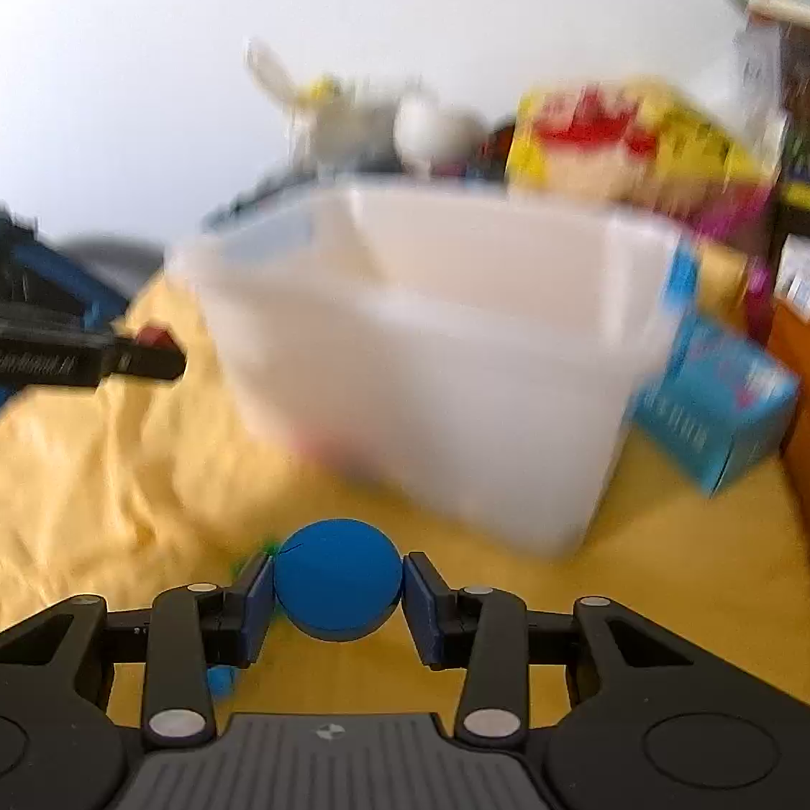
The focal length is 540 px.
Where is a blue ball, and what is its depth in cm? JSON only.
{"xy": [338, 578], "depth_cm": 12.3}
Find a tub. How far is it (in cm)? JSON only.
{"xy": [452, 383], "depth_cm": 22.2}
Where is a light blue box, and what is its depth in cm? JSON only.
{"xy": [711, 405], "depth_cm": 25.7}
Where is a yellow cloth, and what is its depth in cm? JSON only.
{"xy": [56, 504], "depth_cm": 33.5}
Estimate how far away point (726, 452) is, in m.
0.254
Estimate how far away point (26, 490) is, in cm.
35.2
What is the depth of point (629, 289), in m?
0.287
